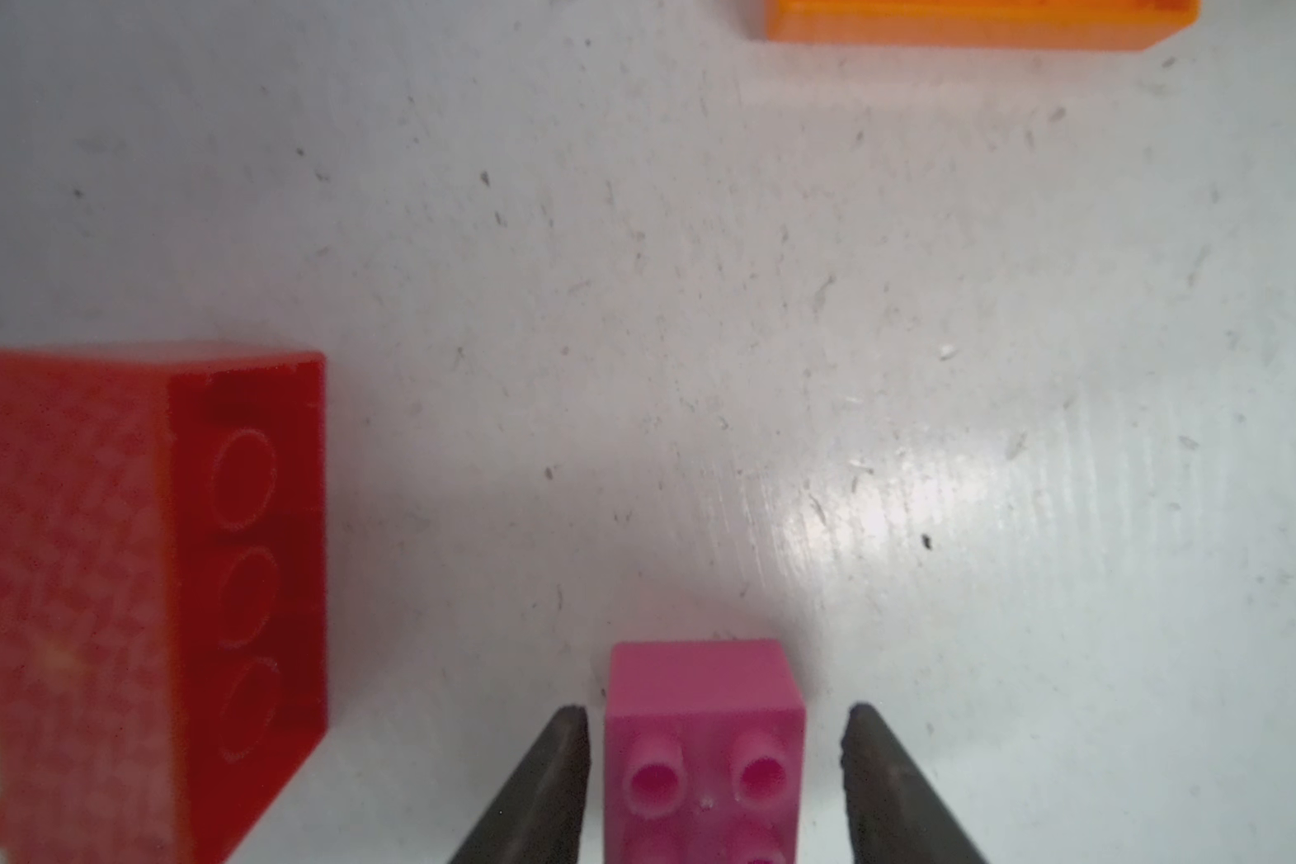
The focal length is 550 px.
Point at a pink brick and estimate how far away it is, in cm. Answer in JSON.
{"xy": [703, 701], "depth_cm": 8.7}
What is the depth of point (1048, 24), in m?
0.086
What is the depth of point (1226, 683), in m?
0.115
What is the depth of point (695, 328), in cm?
9.4
